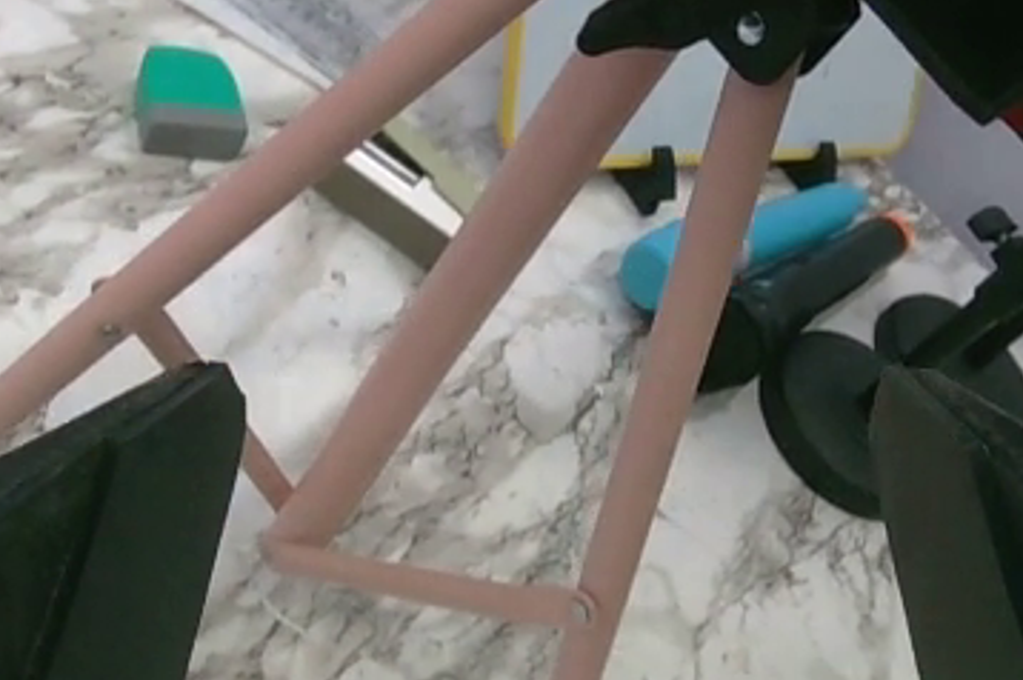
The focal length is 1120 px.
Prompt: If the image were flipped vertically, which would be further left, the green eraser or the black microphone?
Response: the green eraser

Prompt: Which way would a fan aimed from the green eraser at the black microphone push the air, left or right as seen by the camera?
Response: right

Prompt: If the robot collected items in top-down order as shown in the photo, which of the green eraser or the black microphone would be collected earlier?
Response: the green eraser

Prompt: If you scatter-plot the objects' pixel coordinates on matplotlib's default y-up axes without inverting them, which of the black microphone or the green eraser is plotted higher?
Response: the black microphone

